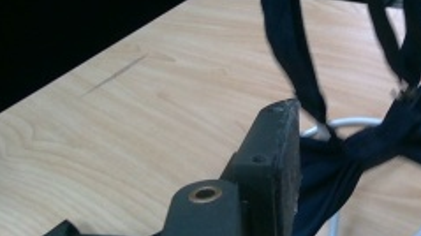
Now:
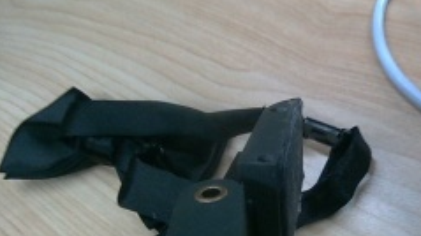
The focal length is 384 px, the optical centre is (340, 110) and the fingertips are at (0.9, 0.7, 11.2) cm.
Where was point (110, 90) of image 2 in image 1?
[90, 220]
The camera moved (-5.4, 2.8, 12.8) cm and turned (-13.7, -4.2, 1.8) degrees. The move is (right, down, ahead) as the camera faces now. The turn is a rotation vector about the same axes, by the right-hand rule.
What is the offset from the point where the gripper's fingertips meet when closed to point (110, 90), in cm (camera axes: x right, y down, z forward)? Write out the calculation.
Same point in image 1: (90, 220)
Lens distortion: small, but there's too little parallax to triangulate reliably
Depth ~ 19.5 cm
Right of the camera = (x - centre x) * depth / focal length = (110 - 340) * 19.5 / 384 = -11.7 cm
Down from the camera = (y - centre y) * depth / focal length = (90 - 110) * 19.5 / 384 = -1.0 cm
Offset = (right, down, depth) - fingertips = (-11.7, -1.0, 19.5) - (0.9, 0.7, 11.2) = (-12.6, -1.7, 8.3) cm
Would the fingertips close on that exact spot? no
